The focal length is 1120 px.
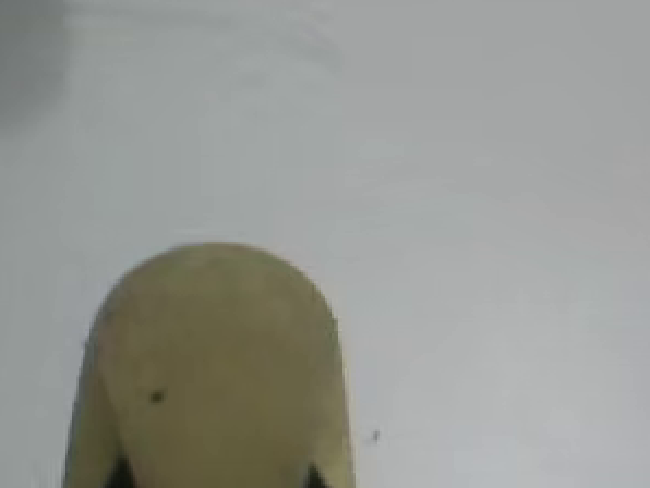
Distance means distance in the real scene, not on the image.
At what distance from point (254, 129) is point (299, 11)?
0.105ft

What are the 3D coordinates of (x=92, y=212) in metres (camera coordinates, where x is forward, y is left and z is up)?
(0.287, 0.060, 0.008)

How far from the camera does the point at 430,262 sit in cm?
29.9

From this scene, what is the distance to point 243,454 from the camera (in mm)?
102

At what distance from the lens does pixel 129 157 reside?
28.6 centimetres

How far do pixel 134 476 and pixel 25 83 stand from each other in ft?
0.645

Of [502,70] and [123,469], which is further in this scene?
[502,70]

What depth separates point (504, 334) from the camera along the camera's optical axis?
30.4 centimetres

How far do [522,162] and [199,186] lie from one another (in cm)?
8.4

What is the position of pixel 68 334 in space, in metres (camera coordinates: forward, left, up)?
(0.291, 0.068, -0.024)

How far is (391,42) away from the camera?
0.948 ft

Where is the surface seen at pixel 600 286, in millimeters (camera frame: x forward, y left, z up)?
(306, -72, -11)

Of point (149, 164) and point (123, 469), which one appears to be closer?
point (123, 469)

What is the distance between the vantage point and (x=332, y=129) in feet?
0.953

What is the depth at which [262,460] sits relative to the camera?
0.107 metres

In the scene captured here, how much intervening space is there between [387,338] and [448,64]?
0.242 ft

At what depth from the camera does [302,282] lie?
29.3 centimetres

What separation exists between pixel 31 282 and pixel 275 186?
0.069m

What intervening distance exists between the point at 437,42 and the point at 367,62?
1.8cm

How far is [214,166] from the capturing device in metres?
0.288
